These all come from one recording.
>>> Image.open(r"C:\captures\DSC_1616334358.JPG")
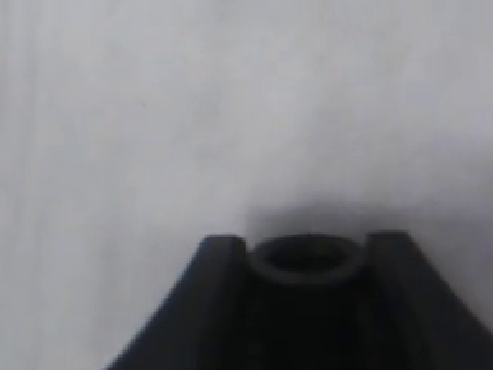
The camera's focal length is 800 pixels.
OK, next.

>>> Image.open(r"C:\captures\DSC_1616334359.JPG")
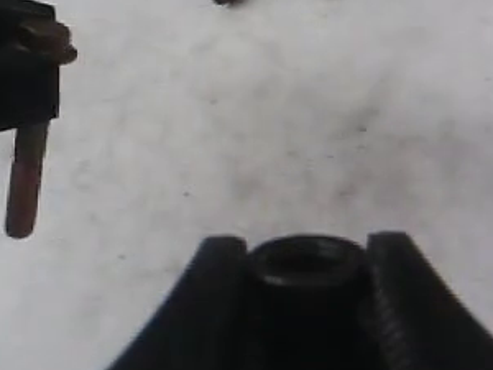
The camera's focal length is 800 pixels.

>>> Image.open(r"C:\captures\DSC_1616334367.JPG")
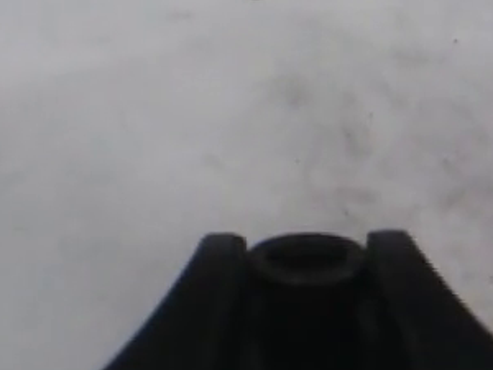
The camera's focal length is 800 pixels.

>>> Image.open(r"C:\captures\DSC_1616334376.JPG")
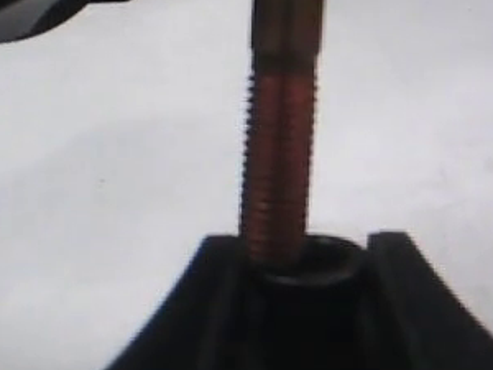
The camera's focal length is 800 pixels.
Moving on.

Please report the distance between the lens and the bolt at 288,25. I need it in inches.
3.8
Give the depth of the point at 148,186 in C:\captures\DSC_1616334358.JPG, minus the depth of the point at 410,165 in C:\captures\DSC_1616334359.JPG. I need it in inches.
-7.9
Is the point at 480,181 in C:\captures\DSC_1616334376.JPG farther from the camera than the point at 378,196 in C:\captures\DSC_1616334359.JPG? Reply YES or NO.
YES.
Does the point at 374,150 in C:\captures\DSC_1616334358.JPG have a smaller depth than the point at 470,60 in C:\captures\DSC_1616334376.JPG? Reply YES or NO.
YES.
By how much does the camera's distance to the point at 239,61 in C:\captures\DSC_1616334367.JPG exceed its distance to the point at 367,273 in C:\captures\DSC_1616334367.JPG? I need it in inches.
9.9
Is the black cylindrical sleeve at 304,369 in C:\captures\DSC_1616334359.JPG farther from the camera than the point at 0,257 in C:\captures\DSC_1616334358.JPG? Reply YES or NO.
NO.
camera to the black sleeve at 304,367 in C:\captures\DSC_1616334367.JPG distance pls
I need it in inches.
4.3
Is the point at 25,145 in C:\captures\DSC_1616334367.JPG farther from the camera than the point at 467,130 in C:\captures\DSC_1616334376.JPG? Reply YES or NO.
NO.
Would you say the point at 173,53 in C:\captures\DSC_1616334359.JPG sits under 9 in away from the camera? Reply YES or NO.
NO.
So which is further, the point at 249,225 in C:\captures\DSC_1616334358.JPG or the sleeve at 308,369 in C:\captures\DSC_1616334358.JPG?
point at 249,225 in C:\captures\DSC_1616334358.JPG
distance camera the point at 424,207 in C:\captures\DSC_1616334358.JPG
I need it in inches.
4.9
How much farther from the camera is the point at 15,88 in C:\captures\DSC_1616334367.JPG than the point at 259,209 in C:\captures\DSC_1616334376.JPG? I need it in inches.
9.6
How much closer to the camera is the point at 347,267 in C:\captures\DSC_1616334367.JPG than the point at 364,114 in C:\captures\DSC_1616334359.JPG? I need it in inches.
9.7
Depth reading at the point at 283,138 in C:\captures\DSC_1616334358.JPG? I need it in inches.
5.1
